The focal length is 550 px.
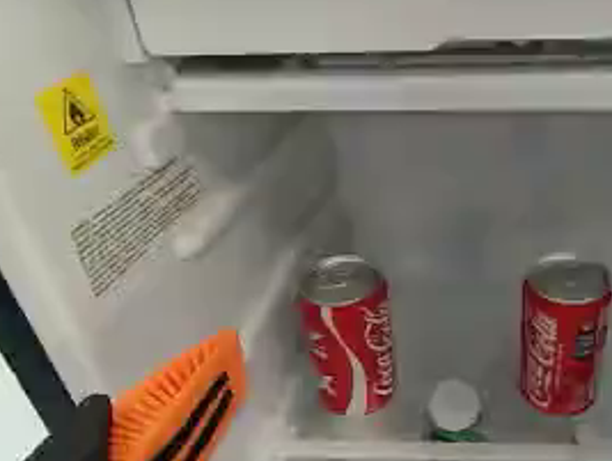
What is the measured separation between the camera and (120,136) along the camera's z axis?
26.5cm

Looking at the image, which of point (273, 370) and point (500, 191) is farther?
point (500, 191)

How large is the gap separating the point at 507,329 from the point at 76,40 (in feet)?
1.717

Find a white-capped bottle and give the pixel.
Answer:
[459, 459]

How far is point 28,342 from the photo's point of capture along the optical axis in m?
0.254

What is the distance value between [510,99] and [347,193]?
1.142ft

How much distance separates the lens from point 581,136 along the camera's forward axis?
48.2 cm

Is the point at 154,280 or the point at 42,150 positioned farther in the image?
the point at 154,280

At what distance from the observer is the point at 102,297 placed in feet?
0.847

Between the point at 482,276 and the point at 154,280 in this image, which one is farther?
the point at 482,276

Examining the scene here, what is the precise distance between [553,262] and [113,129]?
0.258 m

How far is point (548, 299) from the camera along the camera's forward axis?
0.310 metres

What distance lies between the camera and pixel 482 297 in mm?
603

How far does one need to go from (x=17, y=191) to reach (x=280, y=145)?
219 millimetres

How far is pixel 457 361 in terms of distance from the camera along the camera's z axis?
0.651m

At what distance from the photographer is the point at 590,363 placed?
0.318 metres

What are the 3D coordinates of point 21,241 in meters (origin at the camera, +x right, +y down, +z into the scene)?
(-0.095, 0.004, 0.227)

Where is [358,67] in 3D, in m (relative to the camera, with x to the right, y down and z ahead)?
(0.025, -0.073, 0.250)
